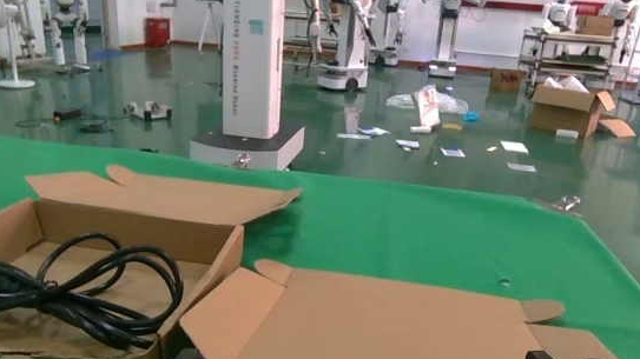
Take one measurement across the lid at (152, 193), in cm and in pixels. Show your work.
True size: about 31.0 cm
Endpoints: (27, 177), (278, 209)
Apparent size = sqrt((278 - 27)^2 + (209 - 177)^2) = 253 px
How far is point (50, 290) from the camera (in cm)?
37.5
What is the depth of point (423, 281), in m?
0.511
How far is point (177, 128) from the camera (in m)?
3.790
